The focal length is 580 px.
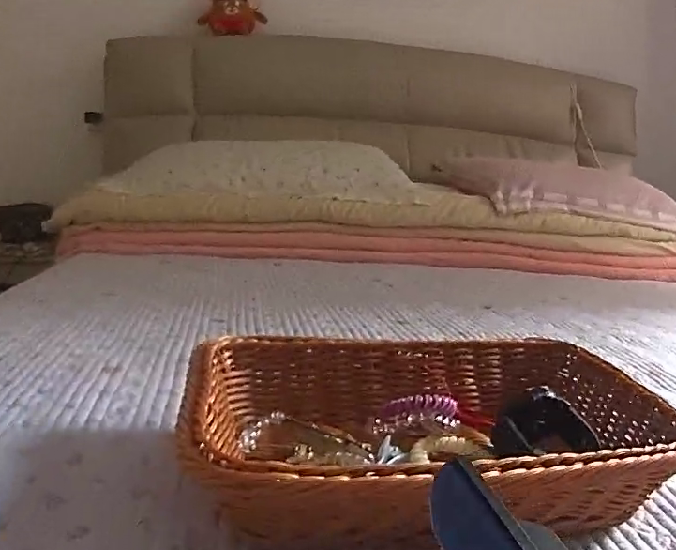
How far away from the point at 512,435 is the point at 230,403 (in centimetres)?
17.8

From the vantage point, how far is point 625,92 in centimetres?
193.2

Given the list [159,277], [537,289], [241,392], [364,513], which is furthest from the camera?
[537,289]

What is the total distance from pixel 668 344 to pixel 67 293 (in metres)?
0.855

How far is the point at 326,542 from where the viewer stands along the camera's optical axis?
9.92 inches

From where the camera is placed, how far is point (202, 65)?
66.60 inches

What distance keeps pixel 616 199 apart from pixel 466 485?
58.84 inches

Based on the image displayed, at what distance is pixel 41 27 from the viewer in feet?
5.653

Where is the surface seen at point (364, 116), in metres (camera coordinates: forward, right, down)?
(1.774, 0.094, -0.493)

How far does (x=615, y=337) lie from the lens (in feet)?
2.410

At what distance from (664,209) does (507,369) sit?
1.304 m

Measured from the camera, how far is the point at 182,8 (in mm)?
1788

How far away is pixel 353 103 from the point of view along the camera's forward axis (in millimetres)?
1761

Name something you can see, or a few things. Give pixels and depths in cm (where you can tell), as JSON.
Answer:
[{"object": "brown wicker basket", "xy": [570, 494], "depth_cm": 25.3}, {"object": "purple spiral hair tie", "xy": [420, 409]}]

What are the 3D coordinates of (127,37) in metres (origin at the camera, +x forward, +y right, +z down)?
(1.777, -0.688, -0.834)

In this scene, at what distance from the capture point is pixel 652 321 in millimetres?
865

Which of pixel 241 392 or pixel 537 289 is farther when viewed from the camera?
pixel 537 289

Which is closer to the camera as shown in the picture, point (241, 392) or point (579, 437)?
point (579, 437)
